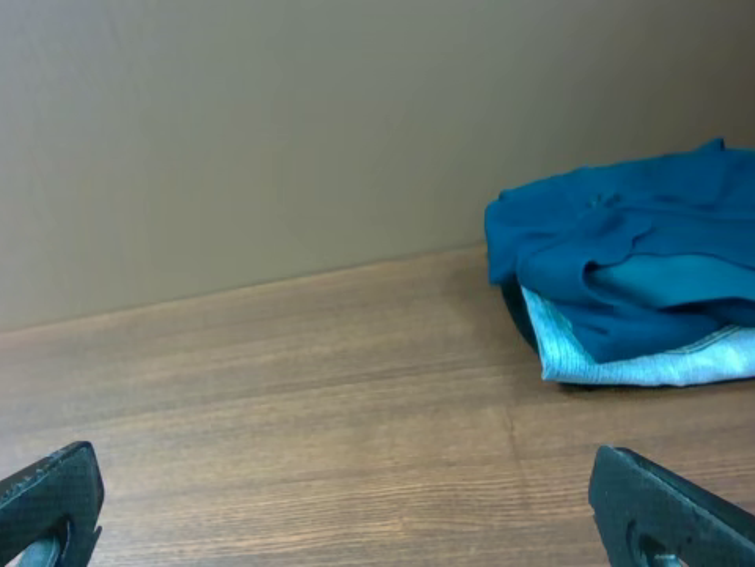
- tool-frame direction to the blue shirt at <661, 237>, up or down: down
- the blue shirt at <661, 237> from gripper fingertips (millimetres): 355
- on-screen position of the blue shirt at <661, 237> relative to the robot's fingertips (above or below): above
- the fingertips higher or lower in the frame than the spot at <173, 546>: higher
